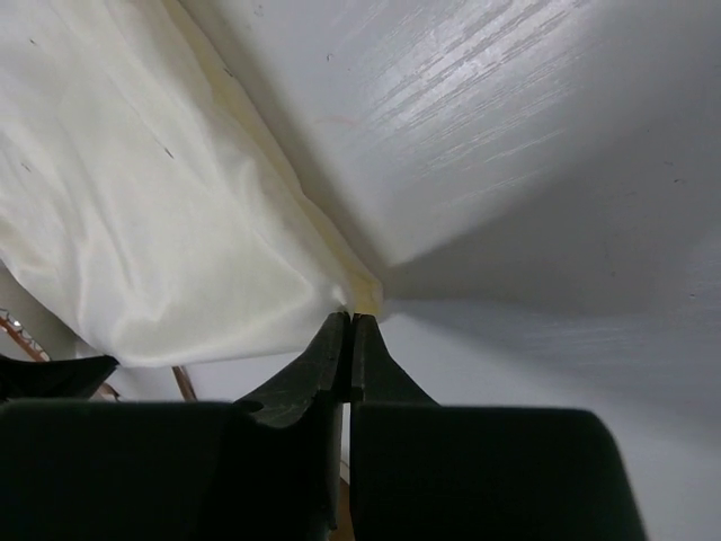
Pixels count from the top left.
Which is more close to camera, the surface at (210, 151) or the surface at (631, 245)?
surface at (631, 245)

Of the two, the surface at (221, 222) and the surface at (329, 127), which one is farther back?
surface at (221, 222)

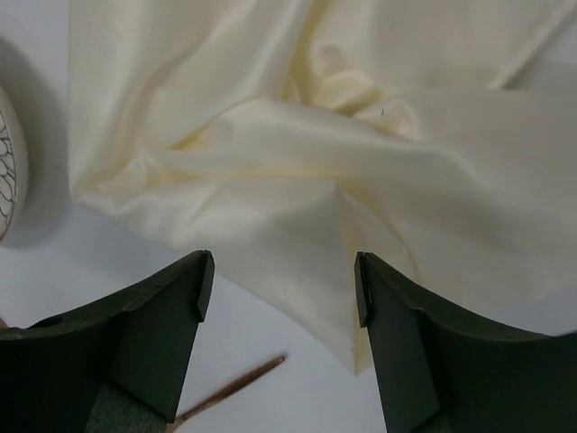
Which is more close to camera, the surface at (343, 311) or the surface at (105, 352)?
surface at (105, 352)

Of the two, the surface at (497, 50) and the surface at (133, 22), which one is farther back?
surface at (133, 22)

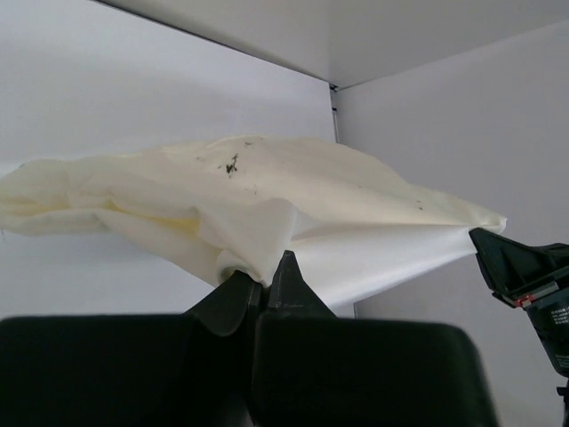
Which is more close to camera, the surface at (99, 269) or the surface at (508, 257)?
surface at (508, 257)

Of the two, the surface at (85, 261) and the surface at (484, 291), which one is farther back?
surface at (484, 291)

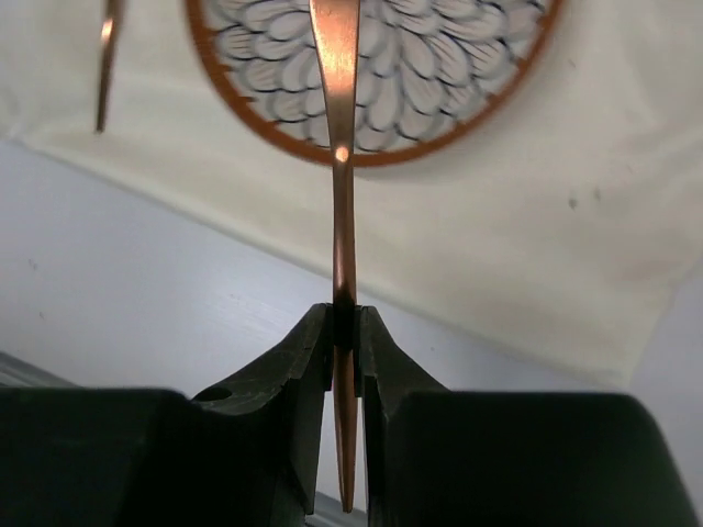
Which is more close to camera, the surface at (257, 51) or the surface at (36, 313)?
surface at (257, 51)

Of the two, the surface at (461, 488) and the surface at (598, 121), which one is farther back?
surface at (598, 121)

